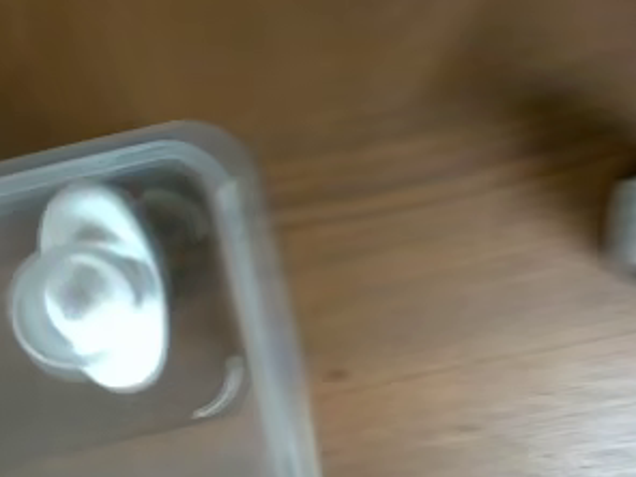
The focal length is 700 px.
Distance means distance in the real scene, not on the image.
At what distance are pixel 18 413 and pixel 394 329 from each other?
0.169 meters

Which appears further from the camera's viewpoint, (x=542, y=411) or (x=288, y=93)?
(x=542, y=411)

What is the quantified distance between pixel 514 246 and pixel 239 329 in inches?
4.69

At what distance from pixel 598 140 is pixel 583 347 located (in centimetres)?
8.5

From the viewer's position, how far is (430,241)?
30.5 centimetres

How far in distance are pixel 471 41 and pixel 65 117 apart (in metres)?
0.167

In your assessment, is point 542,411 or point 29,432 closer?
point 29,432

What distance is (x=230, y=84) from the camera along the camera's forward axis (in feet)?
0.945

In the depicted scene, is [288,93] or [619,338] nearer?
[288,93]

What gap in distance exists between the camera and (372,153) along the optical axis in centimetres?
29.9

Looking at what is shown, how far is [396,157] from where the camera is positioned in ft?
0.984

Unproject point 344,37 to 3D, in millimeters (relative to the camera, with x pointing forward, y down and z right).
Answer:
(293, -80, 9)

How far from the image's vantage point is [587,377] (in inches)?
12.60

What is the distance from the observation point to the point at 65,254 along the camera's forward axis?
174mm

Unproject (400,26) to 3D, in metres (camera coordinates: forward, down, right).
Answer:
(0.295, -0.084, 0.031)

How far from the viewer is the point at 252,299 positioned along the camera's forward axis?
0.978ft

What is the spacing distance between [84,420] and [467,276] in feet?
0.578

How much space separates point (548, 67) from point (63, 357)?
22.4 cm

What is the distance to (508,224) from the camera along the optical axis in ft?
1.014

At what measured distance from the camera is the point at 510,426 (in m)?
0.318

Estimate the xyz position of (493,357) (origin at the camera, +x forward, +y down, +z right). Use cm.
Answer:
(31.4, 5.2, 7.2)
